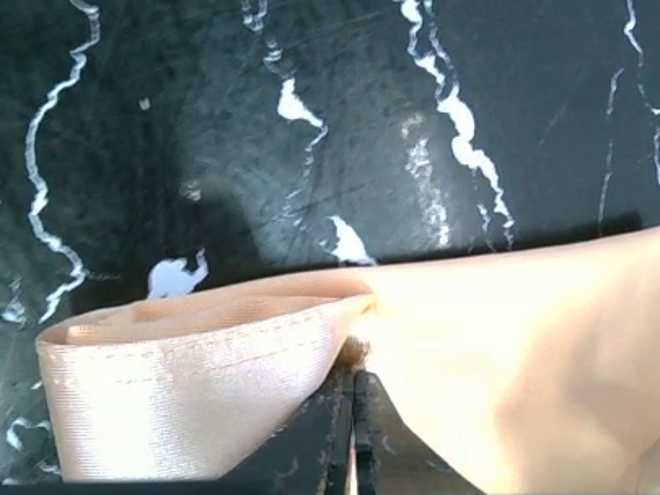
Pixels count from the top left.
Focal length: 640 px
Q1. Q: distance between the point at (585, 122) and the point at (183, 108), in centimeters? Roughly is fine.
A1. Around 10 centimeters, point to point.

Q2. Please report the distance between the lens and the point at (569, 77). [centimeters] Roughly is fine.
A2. Approximately 16 centimeters.

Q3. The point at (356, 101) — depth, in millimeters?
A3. Depth: 147 millimeters.

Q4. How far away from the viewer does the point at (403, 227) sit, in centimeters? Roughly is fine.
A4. The depth is 15 centimeters.

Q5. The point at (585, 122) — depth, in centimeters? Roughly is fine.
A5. Depth: 17 centimeters.

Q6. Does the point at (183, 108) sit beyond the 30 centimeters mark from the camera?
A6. nope

